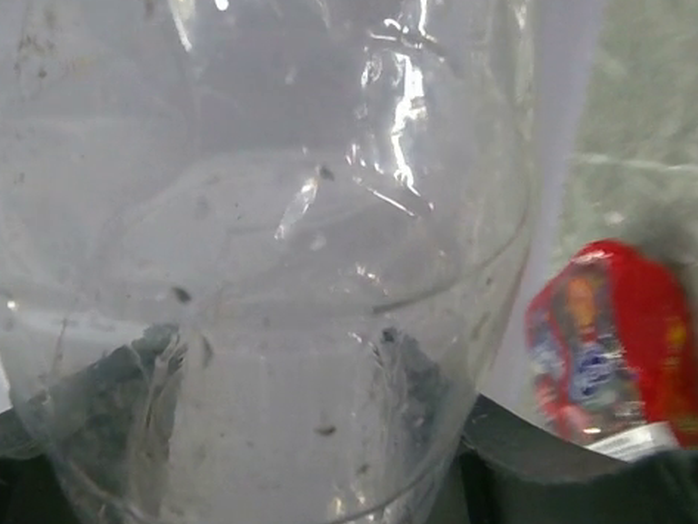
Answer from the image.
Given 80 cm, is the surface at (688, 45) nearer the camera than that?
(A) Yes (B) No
(A)
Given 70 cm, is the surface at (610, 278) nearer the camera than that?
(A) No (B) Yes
(B)
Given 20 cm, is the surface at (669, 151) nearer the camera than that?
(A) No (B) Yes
(A)
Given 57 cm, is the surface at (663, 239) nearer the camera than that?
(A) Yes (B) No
(A)
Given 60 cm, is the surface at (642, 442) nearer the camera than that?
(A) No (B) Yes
(B)
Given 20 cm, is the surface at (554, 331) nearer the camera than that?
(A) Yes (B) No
(B)
